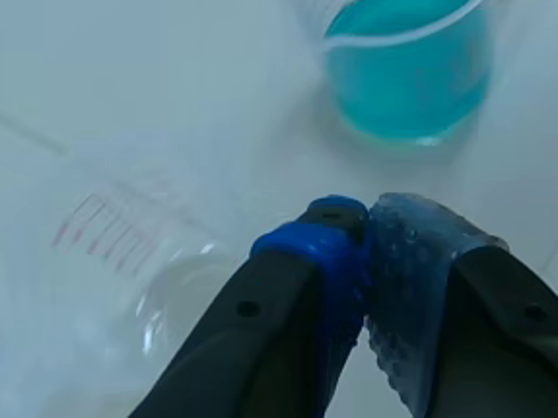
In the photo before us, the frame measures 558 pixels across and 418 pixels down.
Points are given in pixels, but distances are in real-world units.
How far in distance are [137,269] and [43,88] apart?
0.447ft

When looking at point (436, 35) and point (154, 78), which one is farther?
point (154, 78)

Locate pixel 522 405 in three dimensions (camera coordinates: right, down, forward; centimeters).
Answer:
(2.7, 2.2, 8.4)

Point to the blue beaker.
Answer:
(407, 12)

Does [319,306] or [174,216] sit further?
[174,216]

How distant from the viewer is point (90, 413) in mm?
333

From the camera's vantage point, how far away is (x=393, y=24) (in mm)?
352

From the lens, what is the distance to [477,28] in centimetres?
30.7

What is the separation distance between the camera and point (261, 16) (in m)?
0.411

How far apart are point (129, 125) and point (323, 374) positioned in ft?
1.011

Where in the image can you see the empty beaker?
(107, 277)

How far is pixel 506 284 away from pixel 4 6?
442mm

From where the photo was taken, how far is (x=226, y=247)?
1.150 ft

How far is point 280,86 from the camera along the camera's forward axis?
0.386 metres

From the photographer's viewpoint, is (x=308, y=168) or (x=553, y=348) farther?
(x=308, y=168)

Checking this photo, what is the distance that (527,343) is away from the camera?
0.278 ft

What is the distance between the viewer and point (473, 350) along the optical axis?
9.6 cm

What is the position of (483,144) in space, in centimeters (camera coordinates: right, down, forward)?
(9.2, -2.9, 34.1)

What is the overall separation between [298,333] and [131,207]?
0.290 metres
